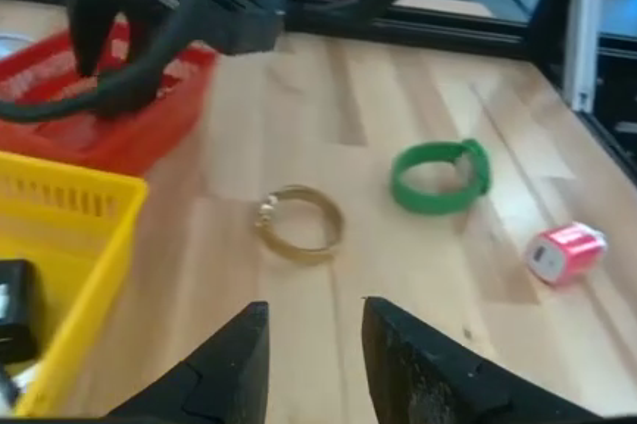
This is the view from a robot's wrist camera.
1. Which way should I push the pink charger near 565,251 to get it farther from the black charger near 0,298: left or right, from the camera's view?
right
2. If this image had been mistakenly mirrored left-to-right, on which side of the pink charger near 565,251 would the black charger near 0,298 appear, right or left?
right
